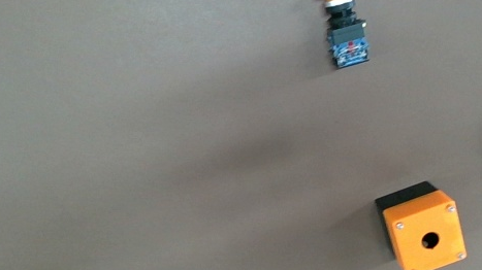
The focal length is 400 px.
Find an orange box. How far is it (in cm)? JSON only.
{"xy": [423, 234], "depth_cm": 44.2}
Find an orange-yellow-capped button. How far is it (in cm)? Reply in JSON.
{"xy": [344, 28], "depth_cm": 39.8}
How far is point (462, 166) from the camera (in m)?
0.49
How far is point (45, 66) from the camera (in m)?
0.41
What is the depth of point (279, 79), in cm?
43.4
